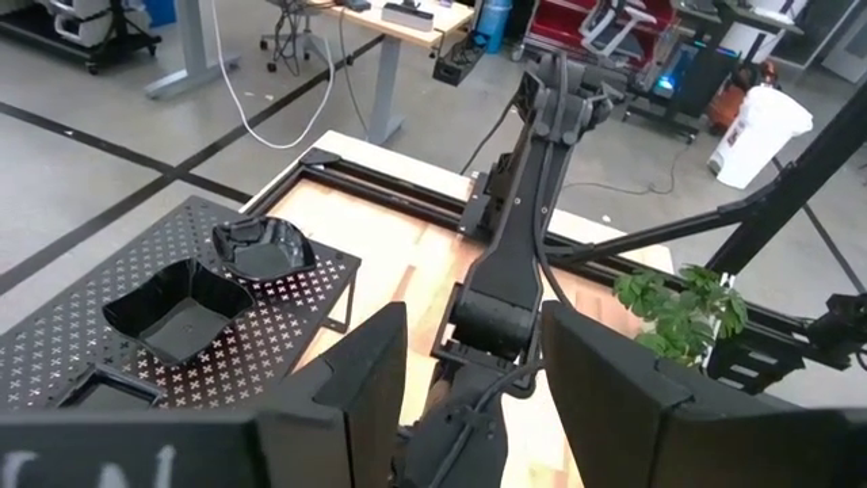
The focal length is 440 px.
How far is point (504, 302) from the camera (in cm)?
34.1
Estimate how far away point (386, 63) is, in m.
2.18
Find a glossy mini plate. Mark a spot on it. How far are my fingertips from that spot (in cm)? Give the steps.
Where the fingertips would meet: at (477, 324), depth ~ 11.0 cm
Glossy mini plate: at (263, 248), depth ~ 45.3 cm
Forward = object depth - fingertip depth = 45.3 - 11.0 = 34.3 cm
Right of the fingertips ~ -19.0 cm
Down from the fingertips ~ -1.8 cm
Straight-line distance = sqrt(forward**2 + right**2 + down**2) = sqrt(34.3**2 + (-19.0)**2 + (-1.8)**2) = 39.3 cm
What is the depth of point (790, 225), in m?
2.94
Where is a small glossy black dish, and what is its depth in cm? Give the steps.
Position in the image: (172, 313)
Edges: (156, 274), (205, 348)
Span in pixels = sqrt((205 - 156)**2 + (348 - 274)**2) = 89 px
Real span ~ 7.8 cm
Distance = focal length * real span / span in pixels = 440 * 7.8 / 89 = 38.6 cm
